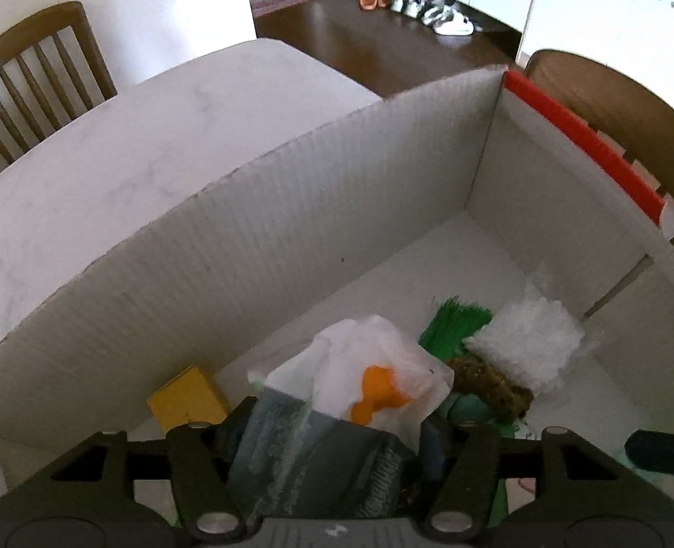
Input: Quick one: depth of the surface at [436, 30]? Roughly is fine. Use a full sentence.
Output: In camera coordinates, the surface at [436, 30] has a depth of 1.76 meters.
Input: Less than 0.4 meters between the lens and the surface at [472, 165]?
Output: Yes
